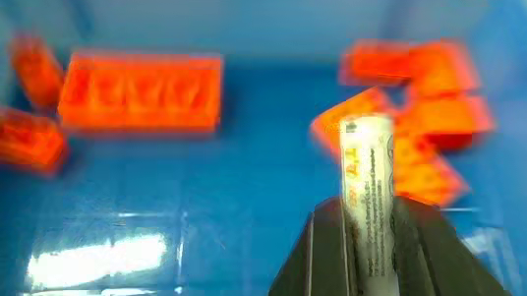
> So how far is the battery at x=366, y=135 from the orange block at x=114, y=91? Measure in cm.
12.4 cm
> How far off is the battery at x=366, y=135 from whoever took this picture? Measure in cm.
9.3 cm
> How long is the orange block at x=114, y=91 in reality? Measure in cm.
6.6 cm
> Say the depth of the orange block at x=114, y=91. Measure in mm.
165 mm
